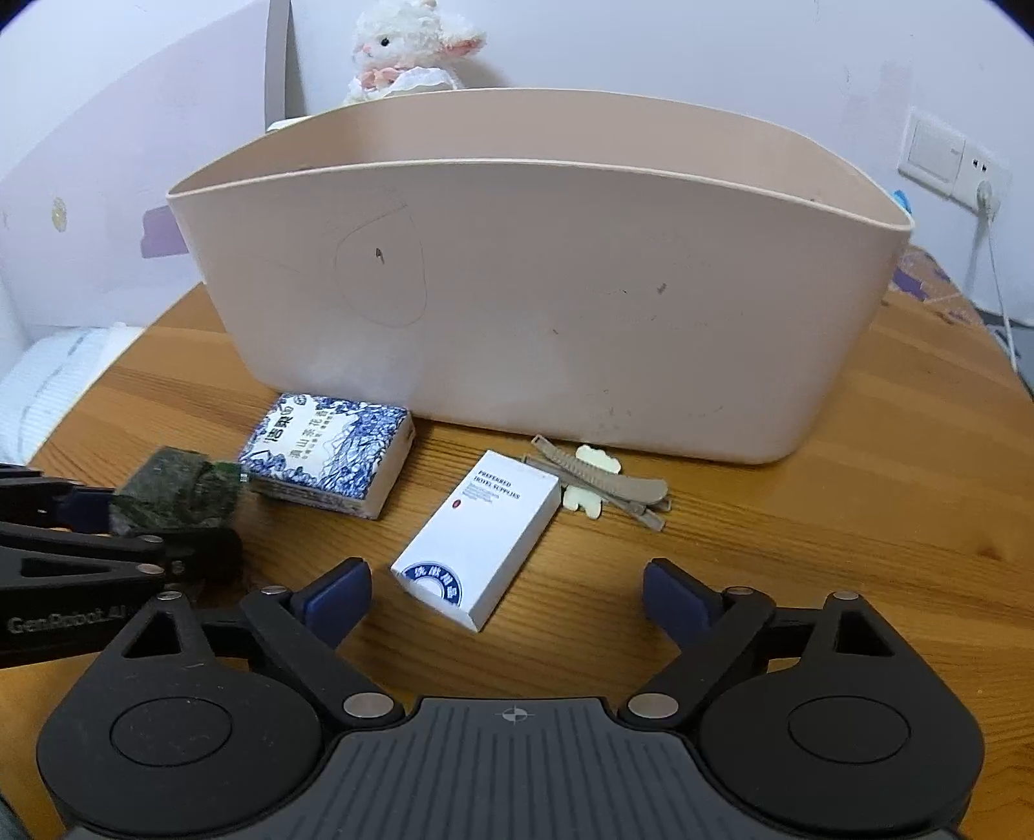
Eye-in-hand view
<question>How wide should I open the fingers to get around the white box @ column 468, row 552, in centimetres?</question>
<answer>3.4 cm.</answer>
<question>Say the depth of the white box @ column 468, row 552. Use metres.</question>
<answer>0.154 m.</answer>
